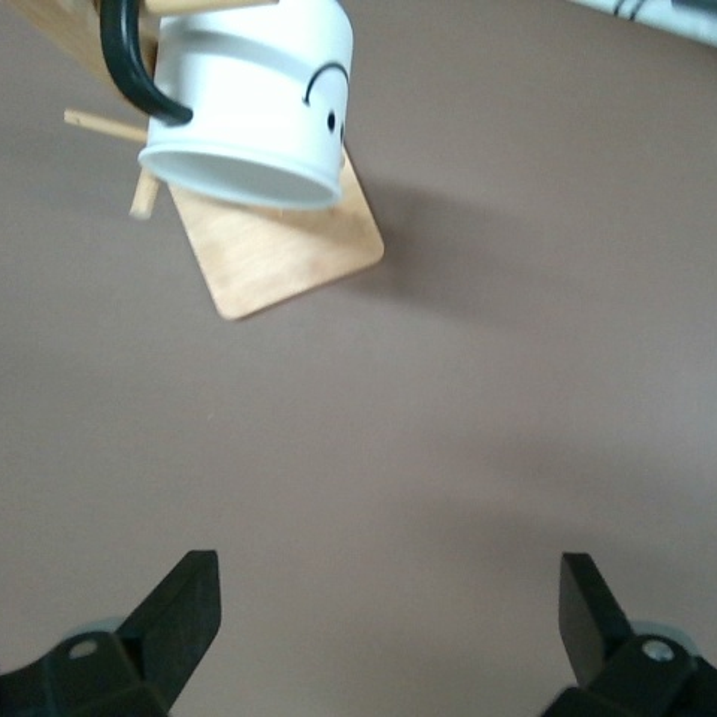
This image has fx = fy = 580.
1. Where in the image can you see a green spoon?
not found
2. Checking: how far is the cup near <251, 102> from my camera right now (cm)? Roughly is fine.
about 24 centimeters
